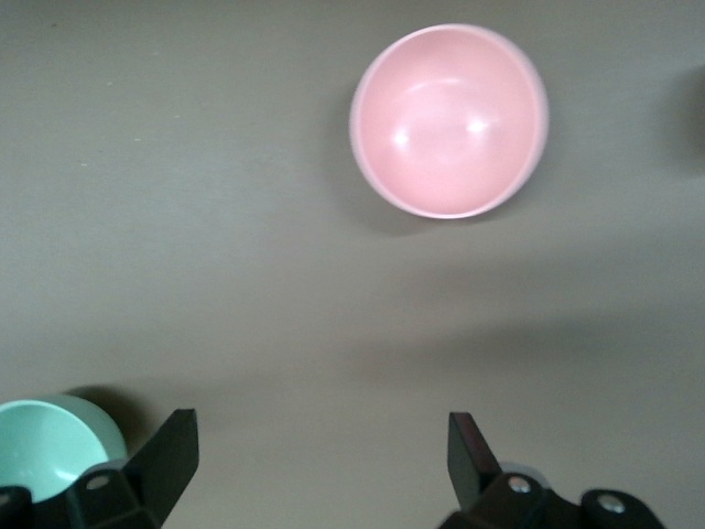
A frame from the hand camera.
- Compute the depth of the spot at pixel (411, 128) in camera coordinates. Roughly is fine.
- 34 centimetres
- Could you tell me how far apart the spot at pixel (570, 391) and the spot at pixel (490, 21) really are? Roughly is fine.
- 32 centimetres
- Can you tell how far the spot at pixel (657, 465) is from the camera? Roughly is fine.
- 37 centimetres
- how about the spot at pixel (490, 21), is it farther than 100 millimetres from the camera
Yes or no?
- yes
